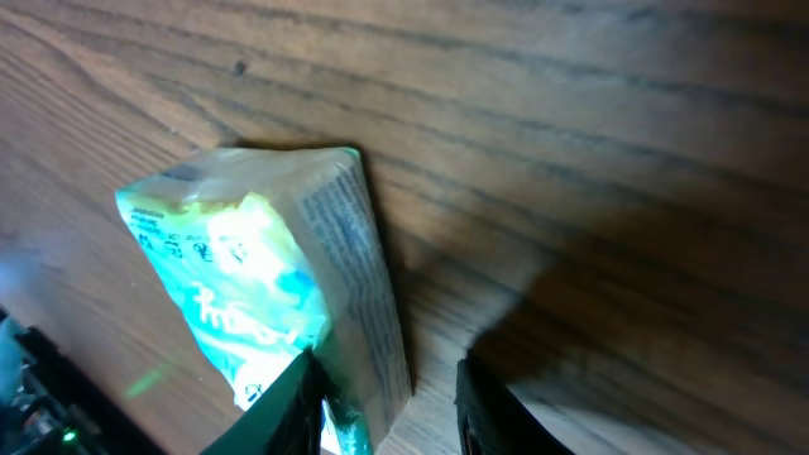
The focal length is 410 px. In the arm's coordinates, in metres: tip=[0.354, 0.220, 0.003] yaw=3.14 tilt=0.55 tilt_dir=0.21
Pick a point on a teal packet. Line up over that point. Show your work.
Teal packet: pixel (248, 221)
Where the gripper would land: (400, 376)
Gap right in the picture ≈ -0.019 m
Gap up in the picture ≈ 0.044 m
Picture right, in the arm's axes = (cos(yaw), sin(yaw)) = (cos(3.14), sin(3.14)) = (-1.000, 0.002)
Picture up, in the arm's axes = (-sin(yaw), cos(yaw)) = (-0.002, -1.000)
Move = gap right * picture right + gap up * picture up = -0.019 * (-1.000, 0.002) + 0.044 * (-0.002, -1.000) = (0.019, -0.044) m
Target = tip + move = (0.354, 0.220) + (0.019, -0.044) = (0.373, 0.176) m
Distance to move = sqrt(0.019^2 + (-0.044)^2) = 0.048 m
Already lined up (within 0.02 m)? 0.048 >= 0.02, so no
